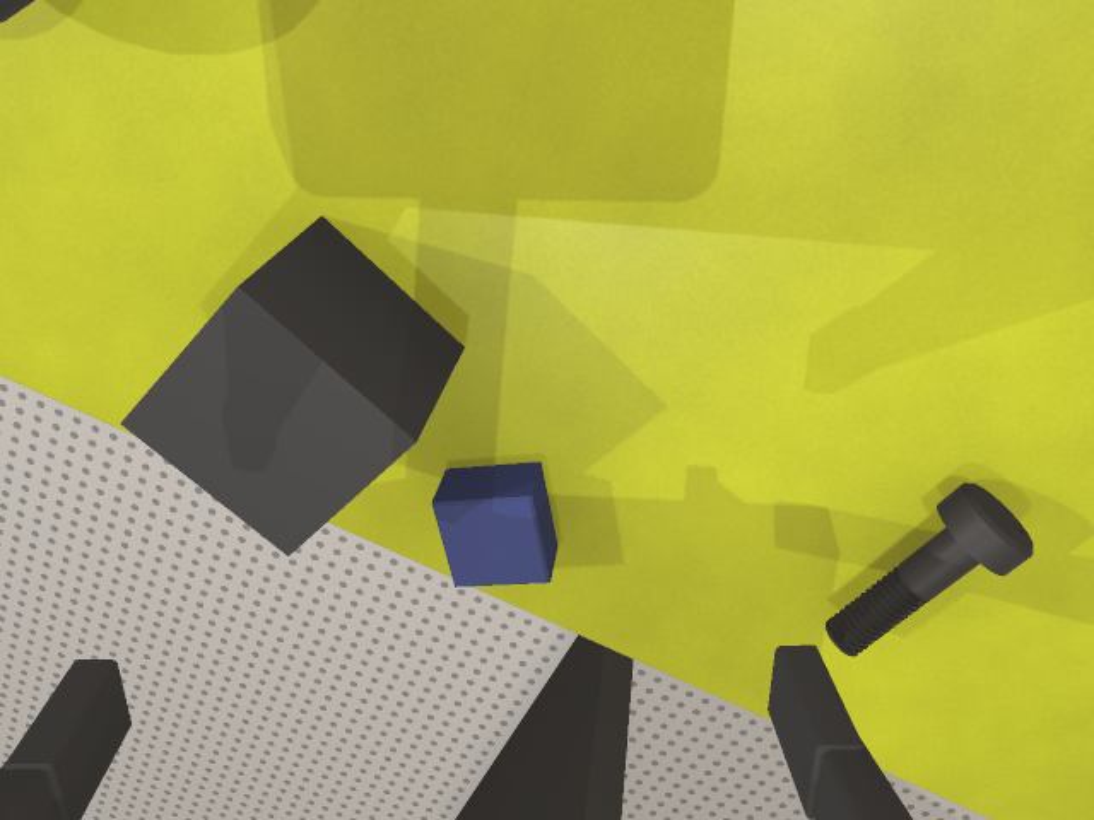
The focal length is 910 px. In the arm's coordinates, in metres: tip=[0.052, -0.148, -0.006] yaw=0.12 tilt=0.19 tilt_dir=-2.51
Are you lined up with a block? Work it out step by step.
Block: pixel (496, 525)
Spot straight below the gripper: (538, 401)
Gap right in the picture ≈ -0.007 m
Gap up in the picture ≈ -0.022 m
Picture right, in the arm's axes = (cos(yaw), sin(yaw)) = (cos(0.12), sin(0.12)) = (0.993, 0.120)
Picture up, in the arm's axes = (-sin(yaw), cos(yaw)) = (-0.120, 0.993)
Move = gap right · picture right + gap up · picture up = -0.007 · (0.993, 0.120) + (-0.022) · (-0.120, 0.993) = (-0.004, -0.023) m
Goal = tip + move = (0.052, -0.148) + (-0.004, -0.023) = (0.048, -0.171) m
Length of the move = √((-0.004)² + (-0.023)²) = 0.023 m
Lined up (within 0.02 m)? 0.023 ≥ 0.02, so no
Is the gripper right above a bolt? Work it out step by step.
Bolt: pixel (935, 566)
Spot straight below the gripper: (538, 401)
Gap right in the picture ≈ 0.086 m
Gap up in the picture ≈ -0.024 m
Picture right, in the arm's axes = (cos(yaw), sin(yaw)) = (cos(0.12), sin(0.12)) = (0.993, 0.120)
Picture up, in the arm's axes = (-sin(yaw), cos(yaw)) = (-0.120, 0.993)
Move = gap right · picture right + gap up · picture up = 0.086 · (0.993, 0.120) + (-0.024) · (-0.120, 0.993) = (0.088, -0.014) m
Goal = tip + move = (0.052, -0.148) + (0.088, -0.014) = (0.140, -0.162) m
Length of the move = √(0.088² + (-0.014)²) = 0.089 m
Lined up (within 0.02 m)? 0.089 ≥ 0.02, so no
